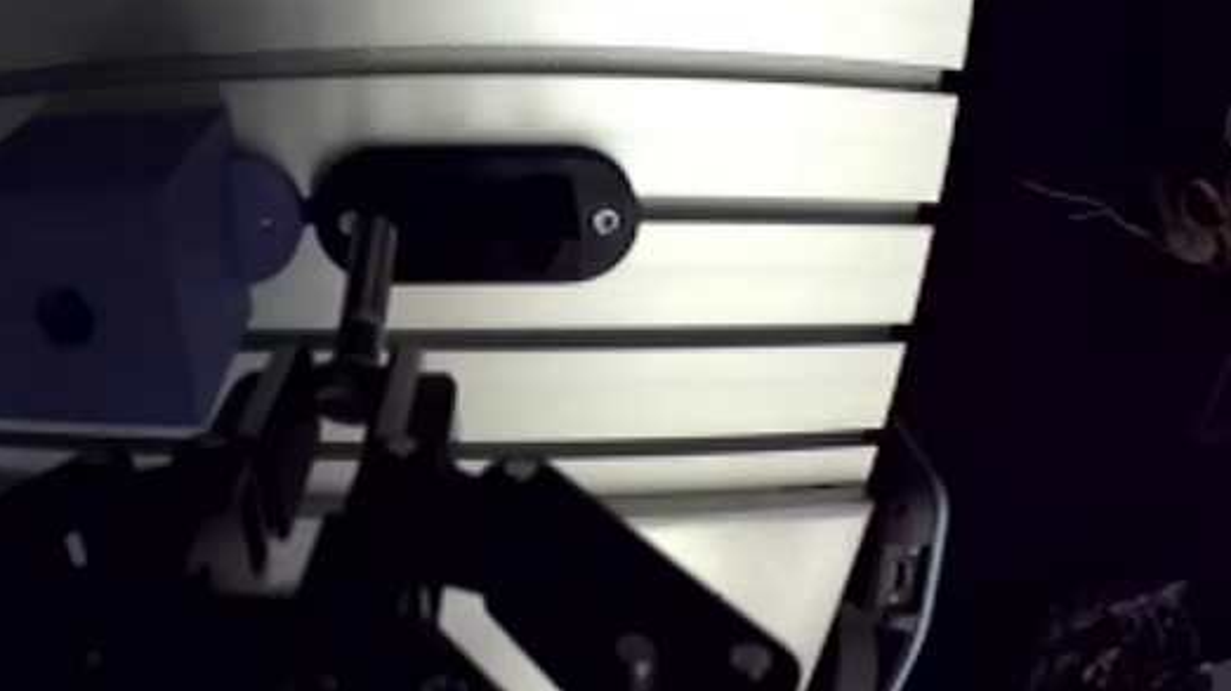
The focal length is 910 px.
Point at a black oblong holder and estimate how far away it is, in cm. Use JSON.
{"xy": [512, 215], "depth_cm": 26.5}
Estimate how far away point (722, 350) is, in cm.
32.7
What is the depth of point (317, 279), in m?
0.306
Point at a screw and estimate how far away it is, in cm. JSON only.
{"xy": [607, 218], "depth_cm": 28.5}
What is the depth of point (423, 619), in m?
0.100
